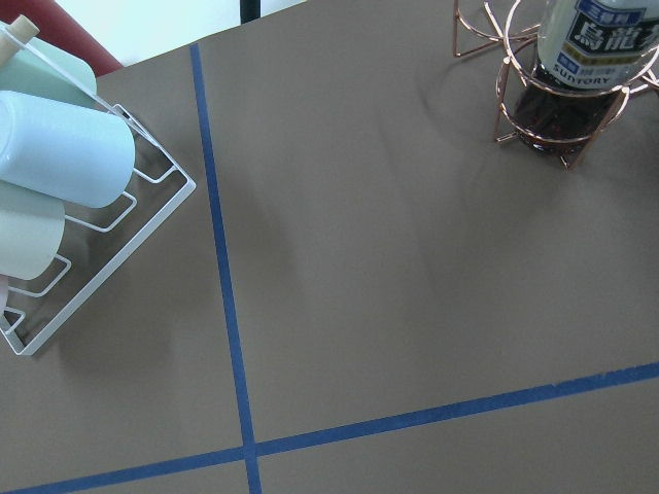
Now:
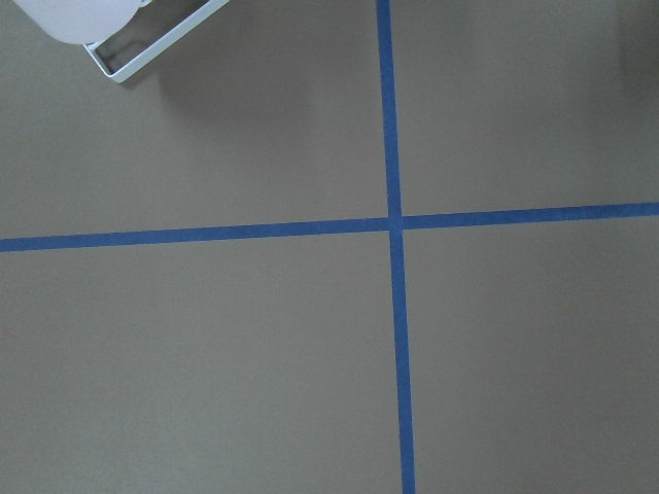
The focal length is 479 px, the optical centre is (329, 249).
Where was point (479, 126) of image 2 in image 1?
[311, 347]
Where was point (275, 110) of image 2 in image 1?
[144, 360]
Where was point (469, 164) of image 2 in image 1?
[307, 383]
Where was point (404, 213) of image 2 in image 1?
[256, 440]
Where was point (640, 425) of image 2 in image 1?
out of view
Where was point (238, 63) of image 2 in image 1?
[115, 324]
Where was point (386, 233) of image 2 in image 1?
[243, 462]
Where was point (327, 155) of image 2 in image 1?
[187, 393]
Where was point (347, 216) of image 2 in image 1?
[207, 449]
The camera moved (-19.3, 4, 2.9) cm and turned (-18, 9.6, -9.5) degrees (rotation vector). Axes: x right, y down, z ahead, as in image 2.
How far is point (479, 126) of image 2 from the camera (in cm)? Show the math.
In image 1: (311, 347)
Lens distortion: small
Corrected for the turn = (311, 347) rotated by (18, -9.6, 9.5) degrees = (226, 185)
Parallax in x = 226 - 479 = -253 px
Pixels from centre = 226 - 329 = -103 px
Depth = (focal length * move right - pixels from centre * move ahead) / parallax = (479 * (-19.3) - (-103) * 2.9) / (-253) = (-9244.7 - (-298.7)) / (-253) = -8946 / (-253) = 35.4 cm
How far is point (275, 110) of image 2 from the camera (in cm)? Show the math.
In image 1: (144, 360)
Lens distortion: small
Corrected for the turn = (144, 360) rotated by (18, -9.6, 9.5) degrees = (43, 169)
Parallax in x = 43 - 275 = -232 px
Pixels from centre = 43 - 329 = -286 px
Depth = (focal length * move right - pixels from centre * move ahead) / parallax = (479 * (-19.3) - (-286) * 2.9) / (-232) = (-9244.7 - (-829.4)) / (-232) = -8415.3 / (-232) = 36.3 cm
